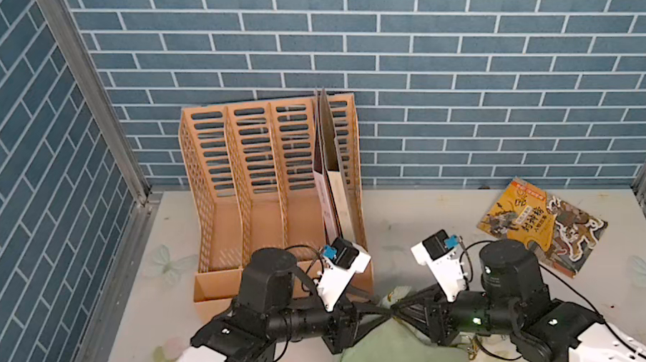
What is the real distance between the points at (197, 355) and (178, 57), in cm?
66.4
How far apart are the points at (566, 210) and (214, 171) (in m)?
0.771
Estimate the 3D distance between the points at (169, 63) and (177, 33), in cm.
7.5
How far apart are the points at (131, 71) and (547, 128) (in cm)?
85.9
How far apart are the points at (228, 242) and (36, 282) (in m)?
0.360
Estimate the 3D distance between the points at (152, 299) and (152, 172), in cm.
34.3
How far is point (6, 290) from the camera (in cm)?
80.8
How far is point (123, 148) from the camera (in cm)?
114.5
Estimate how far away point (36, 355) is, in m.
0.888
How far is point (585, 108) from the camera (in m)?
1.104
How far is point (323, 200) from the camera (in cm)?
88.1
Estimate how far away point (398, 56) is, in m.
1.009
